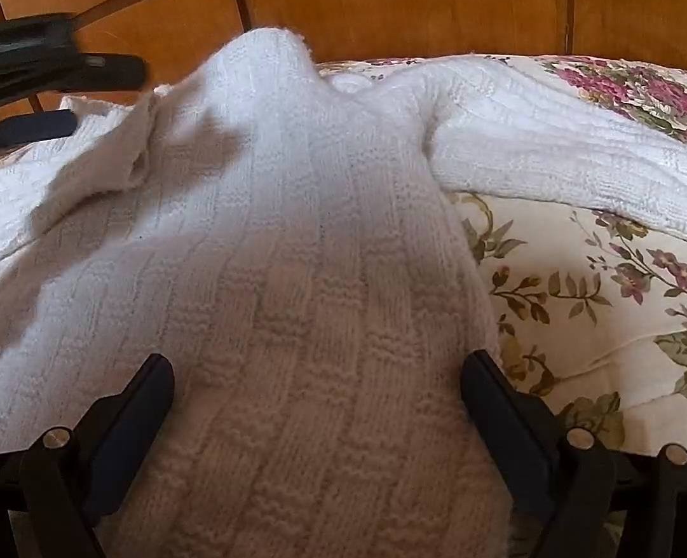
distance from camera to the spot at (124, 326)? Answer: 126mm
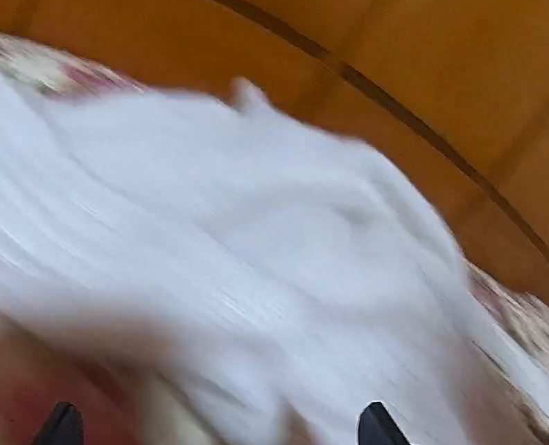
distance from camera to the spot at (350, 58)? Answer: 587mm
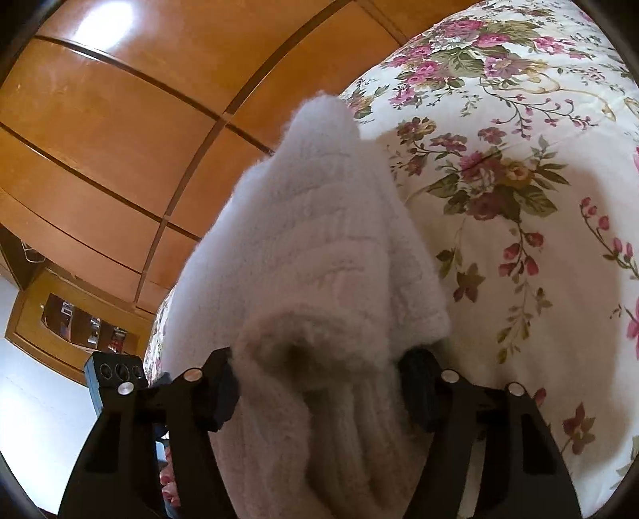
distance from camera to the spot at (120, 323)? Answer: 1918mm
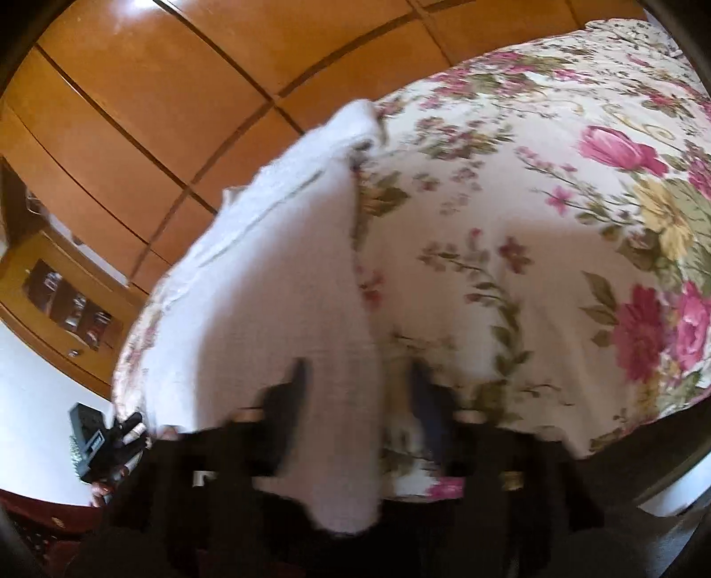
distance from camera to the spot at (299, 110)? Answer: 516mm
